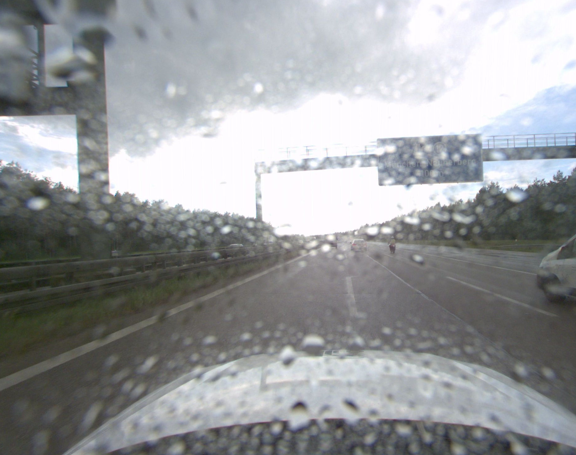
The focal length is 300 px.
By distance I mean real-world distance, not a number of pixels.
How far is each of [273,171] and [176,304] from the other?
1692 centimetres

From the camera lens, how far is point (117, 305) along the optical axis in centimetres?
678

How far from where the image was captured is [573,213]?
105 ft

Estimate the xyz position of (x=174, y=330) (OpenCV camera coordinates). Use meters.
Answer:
(-1.97, 1.83, 5.75)

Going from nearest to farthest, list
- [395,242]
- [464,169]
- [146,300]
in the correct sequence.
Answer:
[146,300]
[464,169]
[395,242]

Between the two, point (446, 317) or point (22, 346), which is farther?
point (446, 317)

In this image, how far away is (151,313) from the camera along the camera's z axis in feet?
23.3

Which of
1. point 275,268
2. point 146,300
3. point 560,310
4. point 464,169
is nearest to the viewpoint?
point 560,310

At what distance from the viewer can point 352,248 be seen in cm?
3332

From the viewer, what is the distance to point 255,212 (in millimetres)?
23907

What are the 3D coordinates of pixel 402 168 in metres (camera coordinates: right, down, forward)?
(8.64, -4.32, 21.34)

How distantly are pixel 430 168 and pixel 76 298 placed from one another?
21.4m

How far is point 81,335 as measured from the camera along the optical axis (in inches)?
221

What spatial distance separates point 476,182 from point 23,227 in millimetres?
58386

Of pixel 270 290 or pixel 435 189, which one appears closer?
pixel 270 290

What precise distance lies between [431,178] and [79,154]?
2013 centimetres

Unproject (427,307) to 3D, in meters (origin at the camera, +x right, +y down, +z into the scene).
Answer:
(3.08, 1.73, 6.13)

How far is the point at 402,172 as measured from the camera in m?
21.3

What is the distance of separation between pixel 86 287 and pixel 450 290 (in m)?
8.85

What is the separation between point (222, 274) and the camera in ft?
39.8

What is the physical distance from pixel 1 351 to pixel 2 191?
54.8 m

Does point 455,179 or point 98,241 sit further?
point 455,179

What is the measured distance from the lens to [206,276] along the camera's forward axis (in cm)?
1180
